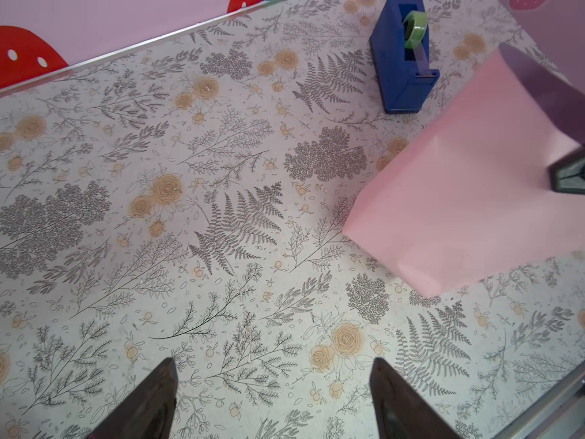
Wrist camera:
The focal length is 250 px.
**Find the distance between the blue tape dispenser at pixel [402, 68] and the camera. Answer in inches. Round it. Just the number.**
15

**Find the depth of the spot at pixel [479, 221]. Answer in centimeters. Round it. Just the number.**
21

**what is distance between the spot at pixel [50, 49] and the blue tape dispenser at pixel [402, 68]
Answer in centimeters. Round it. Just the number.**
54

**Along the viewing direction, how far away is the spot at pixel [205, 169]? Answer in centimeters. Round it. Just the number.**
36

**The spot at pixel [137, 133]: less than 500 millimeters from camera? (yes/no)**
yes

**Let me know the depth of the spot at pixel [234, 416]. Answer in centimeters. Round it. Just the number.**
28

